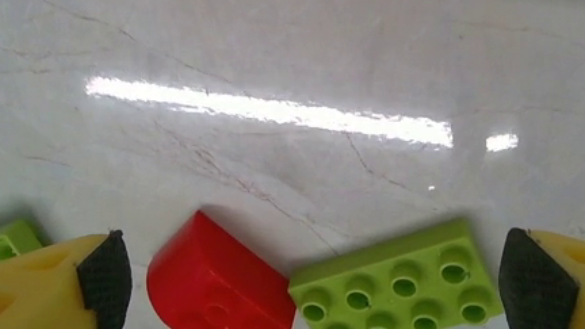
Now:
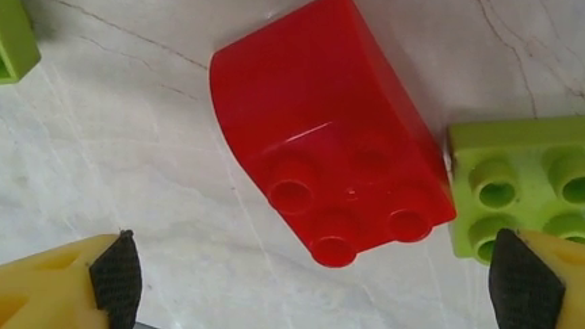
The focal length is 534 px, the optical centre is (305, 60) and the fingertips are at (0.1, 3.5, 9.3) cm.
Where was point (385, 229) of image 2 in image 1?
out of view
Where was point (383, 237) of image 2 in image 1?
out of view
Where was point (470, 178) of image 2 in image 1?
[299, 305]
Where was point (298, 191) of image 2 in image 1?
out of view
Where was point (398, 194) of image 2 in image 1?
[248, 327]
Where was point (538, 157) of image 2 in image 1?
[343, 281]
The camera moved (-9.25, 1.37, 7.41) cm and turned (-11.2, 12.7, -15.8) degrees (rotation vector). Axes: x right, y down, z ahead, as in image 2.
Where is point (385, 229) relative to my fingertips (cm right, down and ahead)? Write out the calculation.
Match in image 1: out of view, so can't triangulate
Depth ≈ 10.6 cm
Right of the camera = (x - centre x) · depth / focal length = (385 - 305) · 10.6 / 534 = 1.6 cm
Down from the camera = (y - centre y) · depth / focal length = (229 - 60) · 10.6 / 534 = 3.4 cm
Offset = (right, down, depth) - fingertips = (1.6, 3.4, 10.6) - (0.1, 3.5, 9.3) = (1.5, -0.1, 1.3) cm
Between the fingers? maybe
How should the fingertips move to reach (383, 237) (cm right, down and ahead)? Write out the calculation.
Match in image 1: out of view, so can't triangulate
Depth ≈ 10.7 cm
Right of the camera = (x - centre x) · depth / focal length = (383 - 305) · 10.7 / 534 = 1.6 cm
Down from the camera = (y - centre y) · depth / focal length = (237 - 60) · 10.7 / 534 = 3.5 cm
Offset = (right, down, depth) - fingertips = (1.6, 3.5, 10.7) - (0.1, 3.5, 9.3) = (1.5, 0.0, 1.4) cm
Between the fingers? maybe
